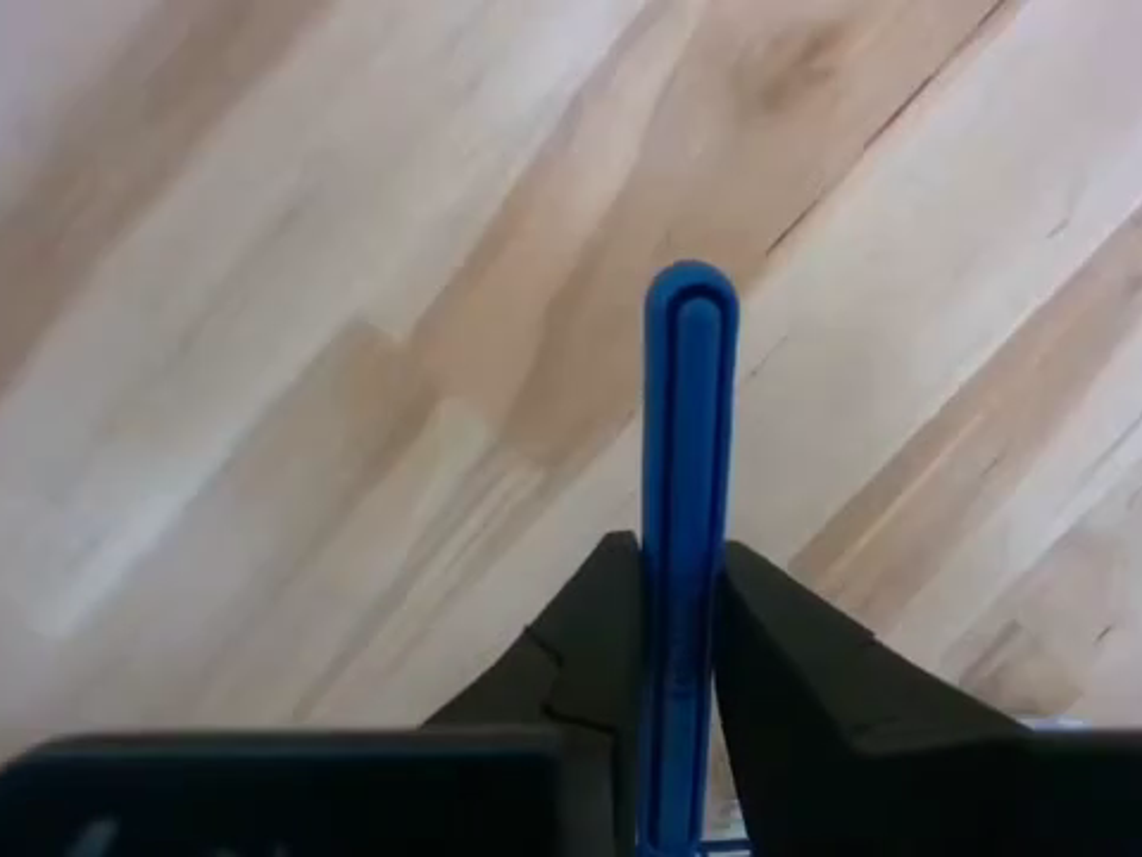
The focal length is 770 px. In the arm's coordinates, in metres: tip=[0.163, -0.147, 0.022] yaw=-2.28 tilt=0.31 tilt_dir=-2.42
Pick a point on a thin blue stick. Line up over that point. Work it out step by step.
Thin blue stick: pixel (688, 432)
Going straight down, the gripper lands at: (623, 501)
Error right in the picture ≈ -0.004 m
Error up in the picture ≈ 0.026 m
Picture right, in the arm's axes = (cos(yaw), sin(yaw)) = (cos(-2.28), sin(-2.28)) = (-0.651, -0.759)
Picture up, in the arm's axes = (-sin(yaw), cos(yaw)) = (0.759, -0.651)
Move = error right × picture right + error up × picture up = -0.004 × (-0.651, -0.759) + 0.026 × (0.759, -0.651) = (0.022, -0.014) m
New position = tip + move = (0.163, -0.147) + (0.022, -0.014) = (0.185, -0.161) m
Length of the move = √(0.022² + (-0.014)²) = 0.026 m
Lined up to begin with (within 0.02 m)? 0.026 ≥ 0.02, so no
